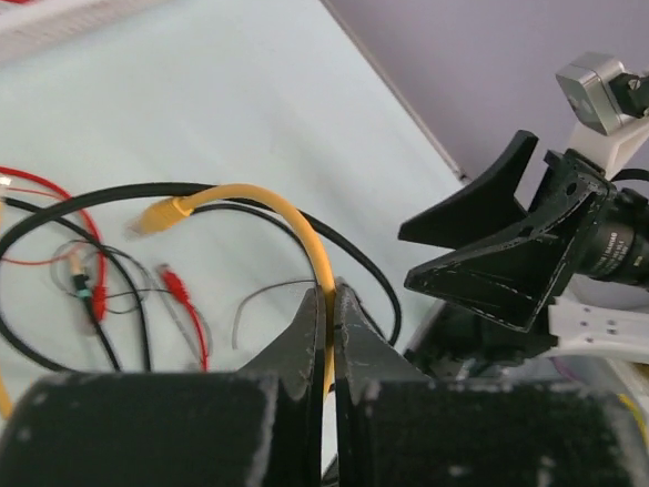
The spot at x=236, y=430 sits 3.2 centimeters from the camera.
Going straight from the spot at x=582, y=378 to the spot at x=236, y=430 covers 86.0 centimeters.
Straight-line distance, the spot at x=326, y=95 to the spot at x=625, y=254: 44.3 centimeters.
